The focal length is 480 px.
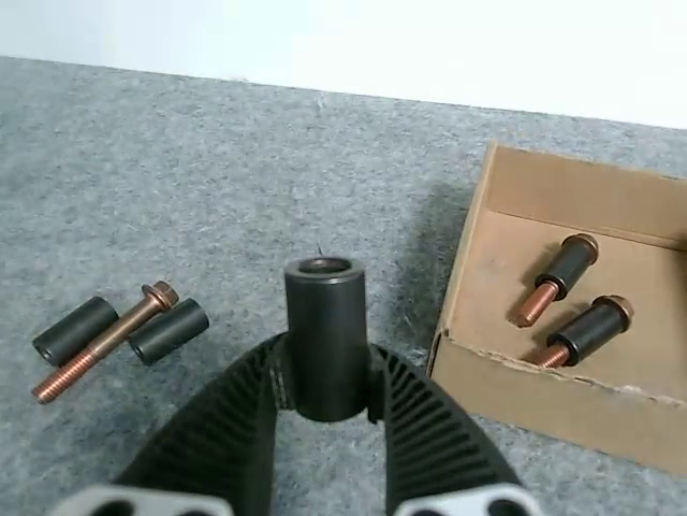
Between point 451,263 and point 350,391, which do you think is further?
point 451,263

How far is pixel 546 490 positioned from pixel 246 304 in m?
0.16

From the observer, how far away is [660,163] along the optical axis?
0.37 metres

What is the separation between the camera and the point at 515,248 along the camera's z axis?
0.29m

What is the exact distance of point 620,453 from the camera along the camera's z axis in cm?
19.8

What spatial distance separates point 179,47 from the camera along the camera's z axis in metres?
0.44

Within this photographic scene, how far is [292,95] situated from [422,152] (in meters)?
0.14

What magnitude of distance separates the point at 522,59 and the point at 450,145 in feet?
0.32

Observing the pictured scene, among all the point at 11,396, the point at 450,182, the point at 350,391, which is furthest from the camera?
the point at 450,182

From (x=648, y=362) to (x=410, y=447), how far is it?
0.20 meters

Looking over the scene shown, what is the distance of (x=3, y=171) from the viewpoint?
1.113 ft

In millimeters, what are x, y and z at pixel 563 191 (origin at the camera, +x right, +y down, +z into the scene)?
(125, -40, 292)

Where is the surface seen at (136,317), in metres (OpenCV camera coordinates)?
(-0.107, 0.029, 0.238)

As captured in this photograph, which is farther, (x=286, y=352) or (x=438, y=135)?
(x=438, y=135)

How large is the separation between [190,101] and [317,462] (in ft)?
1.11

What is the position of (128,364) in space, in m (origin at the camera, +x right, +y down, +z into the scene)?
(-0.107, 0.050, 0.228)

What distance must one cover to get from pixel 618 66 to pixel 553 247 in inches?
7.78

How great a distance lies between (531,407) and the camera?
19.6 cm

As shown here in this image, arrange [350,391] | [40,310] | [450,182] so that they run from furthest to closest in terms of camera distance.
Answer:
[450,182] → [40,310] → [350,391]

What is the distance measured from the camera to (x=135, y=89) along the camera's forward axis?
43.4 centimetres

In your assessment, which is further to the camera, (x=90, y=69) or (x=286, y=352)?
(x=90, y=69)

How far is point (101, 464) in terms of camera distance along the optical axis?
19.3 centimetres

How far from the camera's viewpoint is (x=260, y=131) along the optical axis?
1.271 feet
